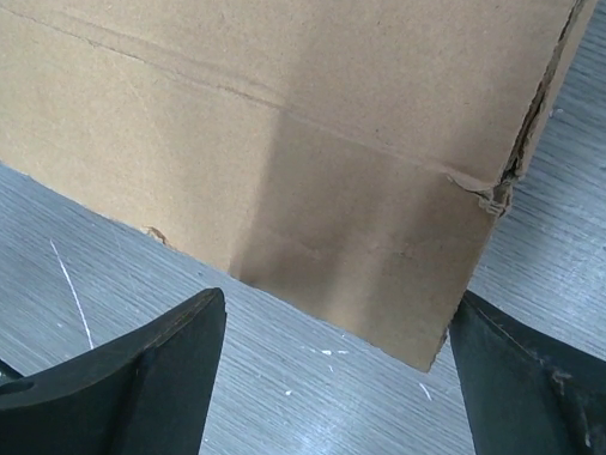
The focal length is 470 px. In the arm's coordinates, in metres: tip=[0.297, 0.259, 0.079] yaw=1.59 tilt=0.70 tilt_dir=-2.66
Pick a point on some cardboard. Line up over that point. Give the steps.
Cardboard: at (316, 119)
Spot straight below the gripper: (331, 295)
Gap right in the picture ≈ 0.002 m
Gap up in the picture ≈ 0.054 m
Picture right, in the arm's axes = (cos(yaw), sin(yaw)) = (cos(1.59), sin(1.59)) = (-0.019, 1.000)
Picture up, in the arm's axes = (-sin(yaw), cos(yaw)) = (-1.000, -0.019)
Move = gap right · picture right + gap up · picture up = 0.002 · (-0.019, 1.000) + 0.054 · (-1.000, -0.019) = (-0.054, 0.001) m
Target = tip + move = (0.297, 0.259) + (-0.054, 0.001) = (0.243, 0.260) m
Length of the move = √((-0.054)² + 0.001²) = 0.054 m
Lined up already (within 0.02 m)? 0.054 ≥ 0.02, so no
